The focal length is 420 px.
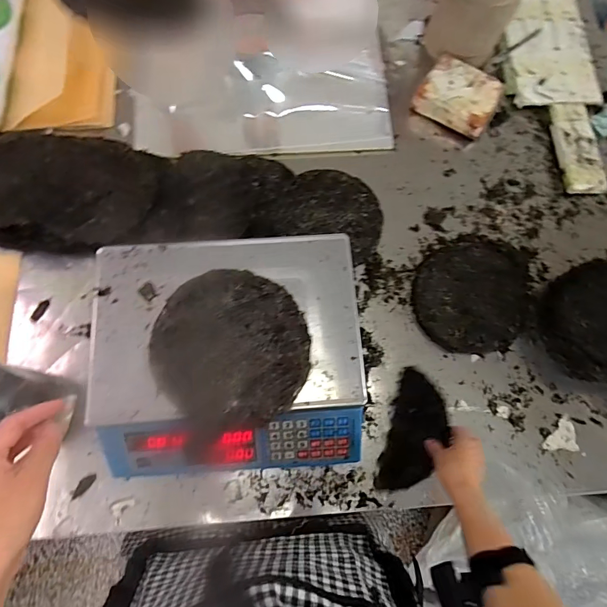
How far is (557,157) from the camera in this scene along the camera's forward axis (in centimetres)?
87.1

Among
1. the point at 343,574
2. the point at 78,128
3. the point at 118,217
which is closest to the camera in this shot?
the point at 343,574

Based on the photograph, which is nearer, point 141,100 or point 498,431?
point 498,431

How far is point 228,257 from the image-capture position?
55.8 centimetres

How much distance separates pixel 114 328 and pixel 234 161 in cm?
40.8

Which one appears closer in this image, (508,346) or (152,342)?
(152,342)

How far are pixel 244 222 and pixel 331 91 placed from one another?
0.367 meters

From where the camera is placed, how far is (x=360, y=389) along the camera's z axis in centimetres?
51.4

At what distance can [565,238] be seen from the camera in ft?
2.699

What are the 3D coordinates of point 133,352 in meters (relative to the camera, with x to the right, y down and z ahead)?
(-0.211, 0.061, 0.520)

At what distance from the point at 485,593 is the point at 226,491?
38.0 cm

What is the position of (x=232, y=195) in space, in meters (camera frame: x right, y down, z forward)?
(-0.128, -0.195, 0.755)

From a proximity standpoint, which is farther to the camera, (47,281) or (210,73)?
(210,73)

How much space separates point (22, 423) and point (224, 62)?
826mm

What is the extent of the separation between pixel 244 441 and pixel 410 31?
3.172 feet

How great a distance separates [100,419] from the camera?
501 millimetres

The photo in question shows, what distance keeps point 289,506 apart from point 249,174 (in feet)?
1.898

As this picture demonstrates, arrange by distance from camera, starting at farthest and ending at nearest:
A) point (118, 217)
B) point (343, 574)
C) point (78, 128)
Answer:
point (78, 128)
point (118, 217)
point (343, 574)

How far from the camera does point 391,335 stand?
73.2 centimetres

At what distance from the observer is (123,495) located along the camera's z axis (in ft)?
2.118

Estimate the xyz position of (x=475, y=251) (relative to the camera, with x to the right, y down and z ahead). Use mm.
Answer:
(320, -96, 777)

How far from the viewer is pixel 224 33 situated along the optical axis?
0.885 m

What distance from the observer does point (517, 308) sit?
0.739 m
